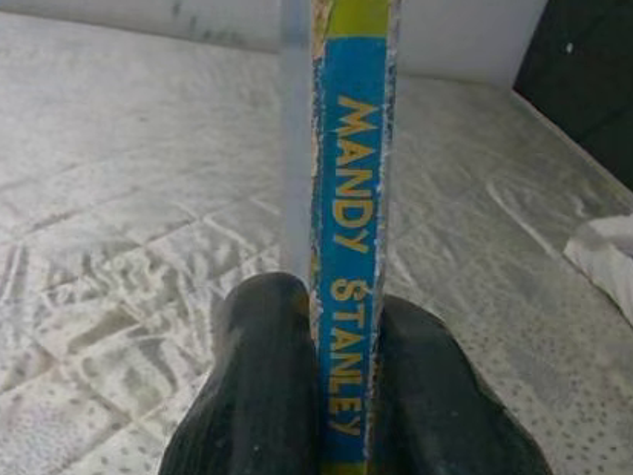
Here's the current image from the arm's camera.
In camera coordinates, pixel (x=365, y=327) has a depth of 7.7 centimeters.
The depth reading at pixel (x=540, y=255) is 94.5 centimeters.
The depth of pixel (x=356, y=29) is 7.0 centimeters.
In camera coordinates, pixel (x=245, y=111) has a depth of 111.1 centimeters.
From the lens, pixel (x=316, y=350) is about 7.8 centimeters away.
